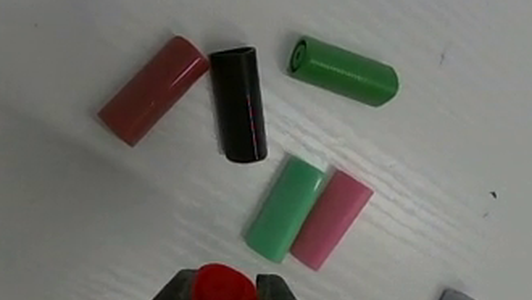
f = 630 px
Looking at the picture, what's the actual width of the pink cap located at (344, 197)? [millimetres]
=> 12 millimetres
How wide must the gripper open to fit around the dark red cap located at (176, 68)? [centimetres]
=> 1.2 centimetres
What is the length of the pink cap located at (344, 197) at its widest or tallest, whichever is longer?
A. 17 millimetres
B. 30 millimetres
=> B
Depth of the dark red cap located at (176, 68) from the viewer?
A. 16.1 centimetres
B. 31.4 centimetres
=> A
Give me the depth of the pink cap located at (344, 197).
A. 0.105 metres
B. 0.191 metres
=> B
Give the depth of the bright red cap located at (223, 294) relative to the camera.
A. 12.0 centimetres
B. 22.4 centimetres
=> A
